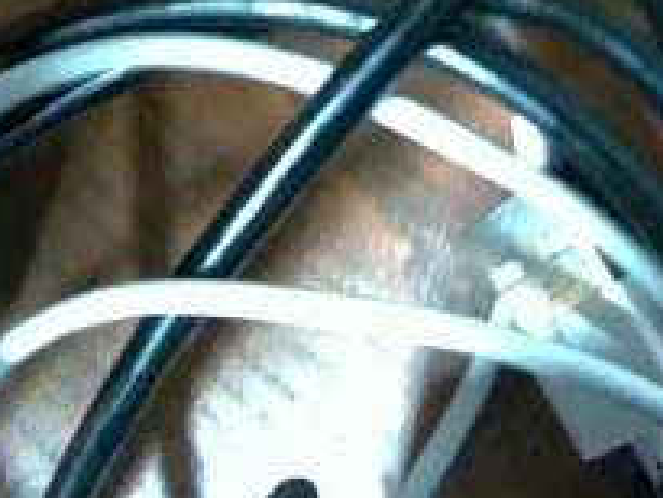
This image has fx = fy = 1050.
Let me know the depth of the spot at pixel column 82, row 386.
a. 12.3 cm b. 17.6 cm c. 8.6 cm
a.
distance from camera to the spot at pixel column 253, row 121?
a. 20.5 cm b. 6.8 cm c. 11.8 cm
c.
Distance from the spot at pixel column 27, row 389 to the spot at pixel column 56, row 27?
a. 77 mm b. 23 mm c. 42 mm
c.
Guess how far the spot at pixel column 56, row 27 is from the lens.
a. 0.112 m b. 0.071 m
a.
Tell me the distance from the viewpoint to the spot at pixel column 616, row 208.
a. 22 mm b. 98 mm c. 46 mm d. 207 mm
b.
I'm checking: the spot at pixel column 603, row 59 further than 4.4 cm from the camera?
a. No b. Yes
b.
